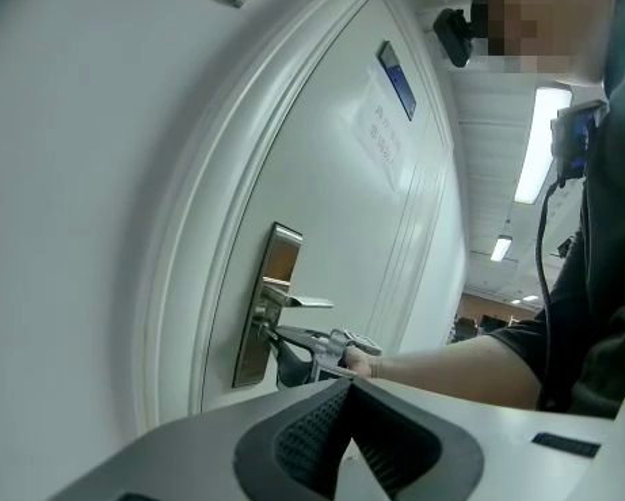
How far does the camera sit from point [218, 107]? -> 25.7 cm.
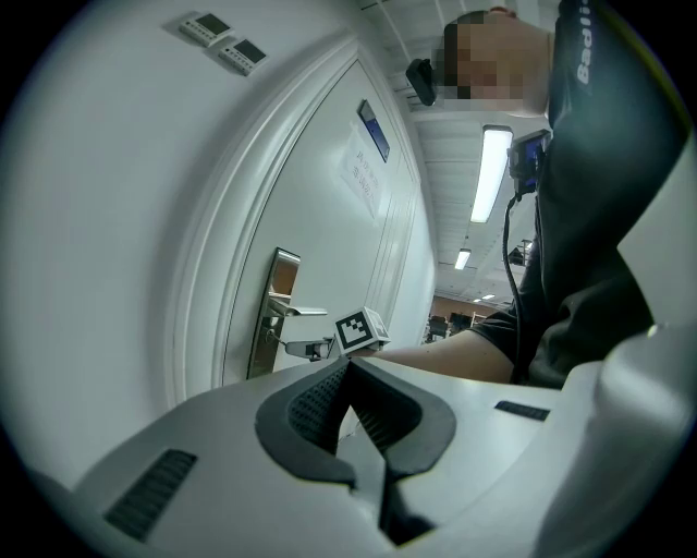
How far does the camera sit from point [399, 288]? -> 110.3 cm.
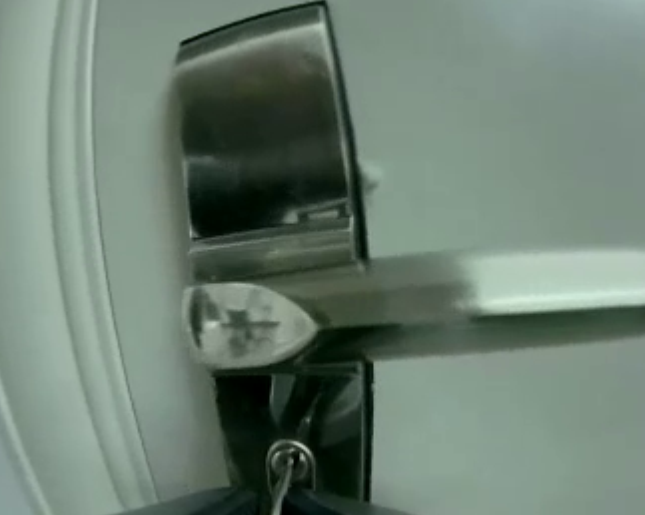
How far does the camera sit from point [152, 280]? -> 13.4 cm.
